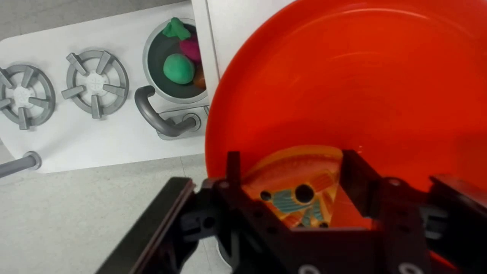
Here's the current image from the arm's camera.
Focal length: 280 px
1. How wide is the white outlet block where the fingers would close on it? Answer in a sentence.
I don't see the white outlet block anywhere in the frame.
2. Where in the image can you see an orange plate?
(342,84)
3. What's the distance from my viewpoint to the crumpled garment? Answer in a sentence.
I can't see the crumpled garment here.
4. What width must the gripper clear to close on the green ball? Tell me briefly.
roughly 66 mm
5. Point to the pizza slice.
(298,179)
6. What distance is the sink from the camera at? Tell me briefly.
Somewhere near 574 mm.
